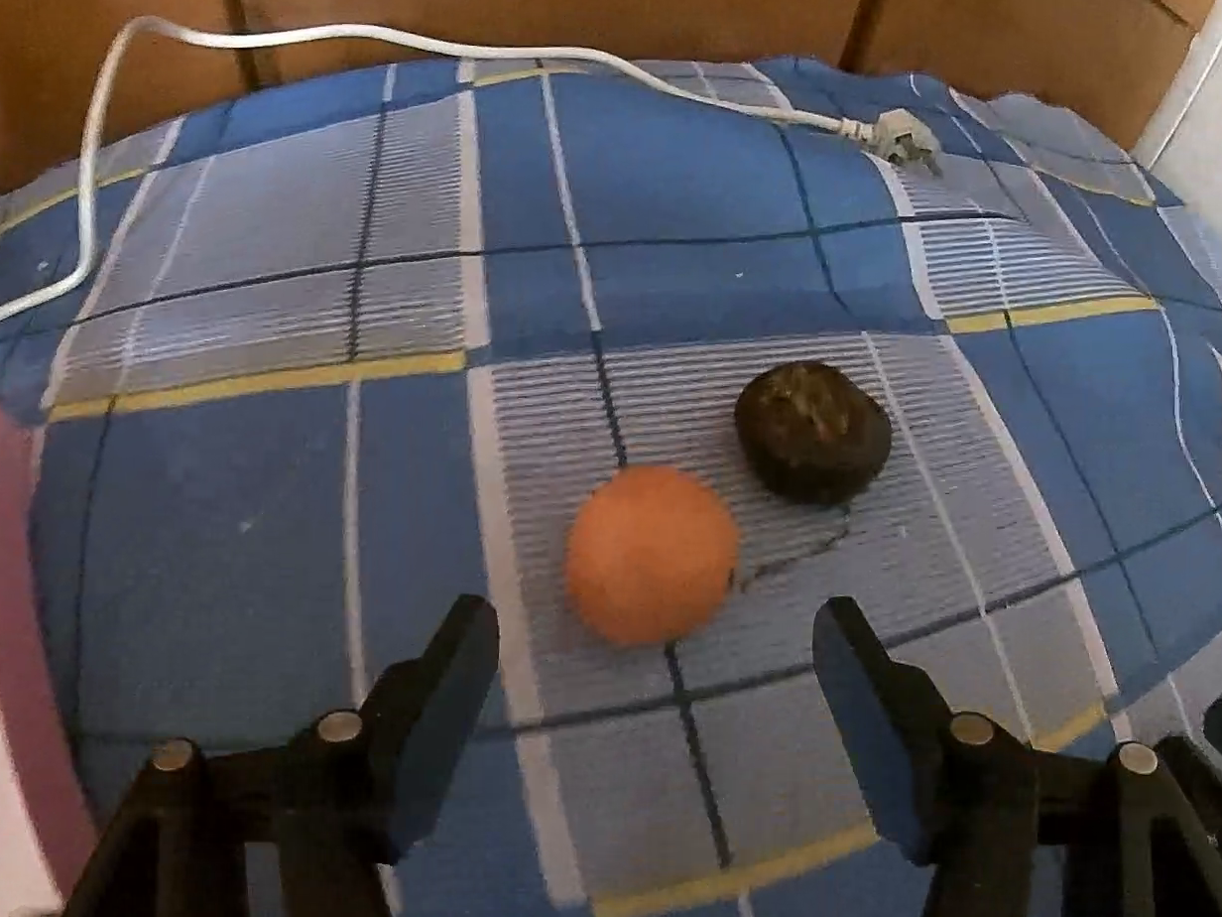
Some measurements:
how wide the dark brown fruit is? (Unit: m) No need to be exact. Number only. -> 0.04
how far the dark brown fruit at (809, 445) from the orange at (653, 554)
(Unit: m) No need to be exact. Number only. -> 0.06
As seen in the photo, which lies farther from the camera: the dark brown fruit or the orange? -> dark brown fruit
